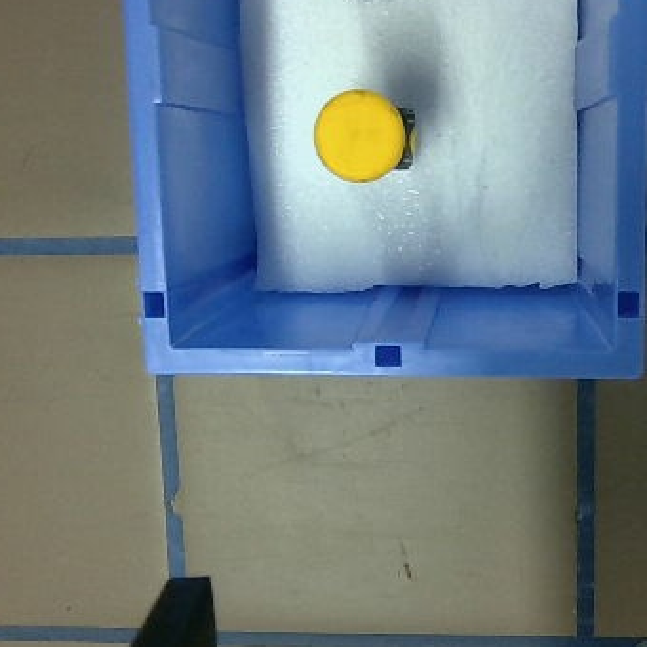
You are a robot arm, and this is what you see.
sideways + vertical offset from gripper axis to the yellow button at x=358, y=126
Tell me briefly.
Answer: You'd move 3.5 centimetres to the left and 9.8 centimetres up.
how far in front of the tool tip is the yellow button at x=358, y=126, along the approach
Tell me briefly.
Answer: 22.0 centimetres or so.
